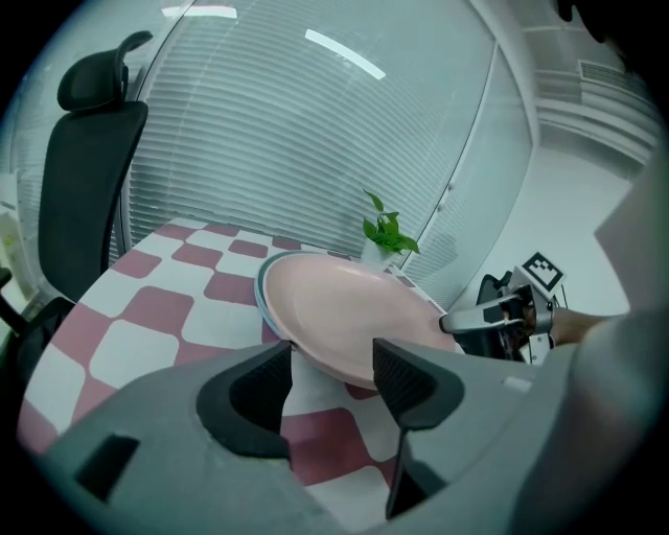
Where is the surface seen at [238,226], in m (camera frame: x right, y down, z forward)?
(-0.279, -0.113, 0.412)

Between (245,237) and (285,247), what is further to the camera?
(285,247)

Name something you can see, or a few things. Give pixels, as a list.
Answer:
- pink plate (345, 313)

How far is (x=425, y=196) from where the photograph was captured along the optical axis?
0.587 metres

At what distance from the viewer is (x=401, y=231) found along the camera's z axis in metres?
0.642

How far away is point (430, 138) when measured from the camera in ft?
1.469

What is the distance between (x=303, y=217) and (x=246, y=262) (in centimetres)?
25.0

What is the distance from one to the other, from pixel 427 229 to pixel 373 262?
0.395m

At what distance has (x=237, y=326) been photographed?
16.6cm

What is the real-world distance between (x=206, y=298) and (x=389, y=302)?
9.52 inches

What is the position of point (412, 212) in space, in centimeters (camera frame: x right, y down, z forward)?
(32.8, -22.1, 60.8)

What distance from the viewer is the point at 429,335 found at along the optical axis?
0.576ft

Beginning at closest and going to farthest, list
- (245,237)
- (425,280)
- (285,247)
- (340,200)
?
(245,237) → (285,247) → (340,200) → (425,280)

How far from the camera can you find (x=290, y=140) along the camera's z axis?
0.344 metres

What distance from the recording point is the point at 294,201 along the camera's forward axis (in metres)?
0.437

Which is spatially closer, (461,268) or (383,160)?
(383,160)

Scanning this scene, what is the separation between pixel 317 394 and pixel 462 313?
0.630ft

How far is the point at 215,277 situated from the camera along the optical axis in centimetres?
21.5
